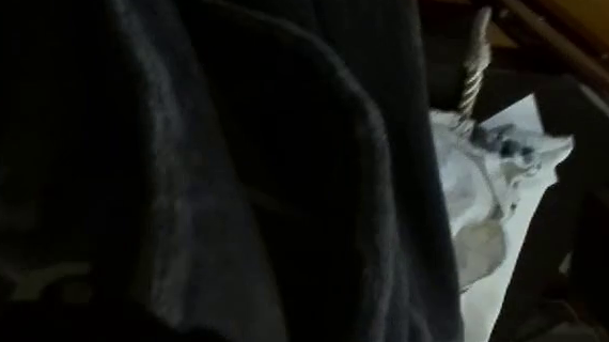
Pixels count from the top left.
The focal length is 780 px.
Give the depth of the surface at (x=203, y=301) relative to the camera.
0.227 metres
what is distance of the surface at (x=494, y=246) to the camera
0.699 metres
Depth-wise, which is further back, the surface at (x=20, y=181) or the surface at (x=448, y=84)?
The surface at (x=448, y=84)
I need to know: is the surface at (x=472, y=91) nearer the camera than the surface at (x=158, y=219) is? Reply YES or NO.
NO
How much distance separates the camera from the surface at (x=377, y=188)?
0.331 metres
